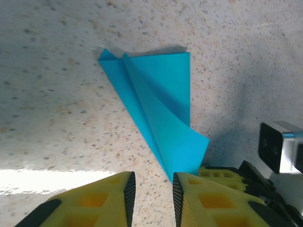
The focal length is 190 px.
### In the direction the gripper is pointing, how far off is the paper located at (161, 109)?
6.6 centimeters from the fingertips.

